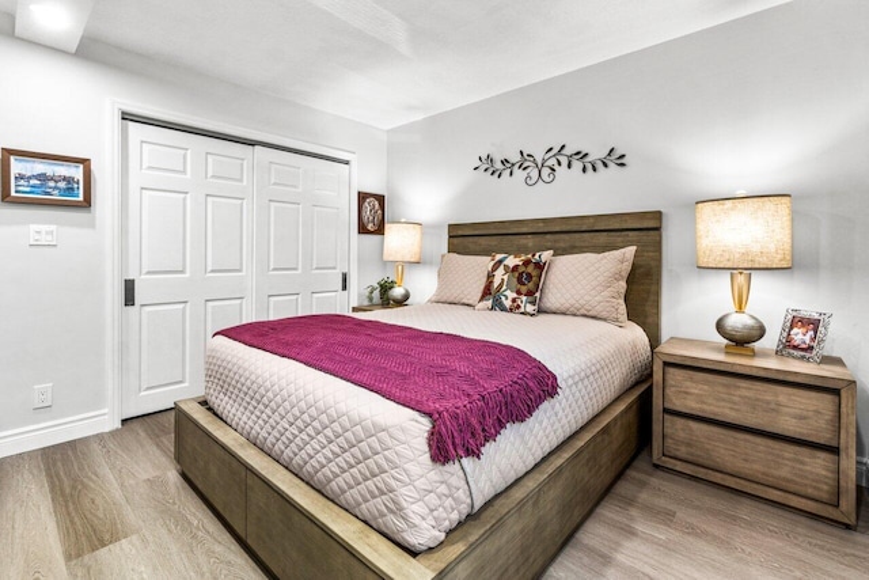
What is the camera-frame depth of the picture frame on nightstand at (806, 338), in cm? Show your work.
Edges: (808, 310), (797, 359)
Actual size parallel to the image plane ≈ 23.7 cm
Size in pixels = √((808 - 797)² + (359 - 310)²) = 50 px
Focal length ≈ 430 px
Depth = focal length · actual size / size in pixels = 430 · 23.7 / 50 = 203.8 cm
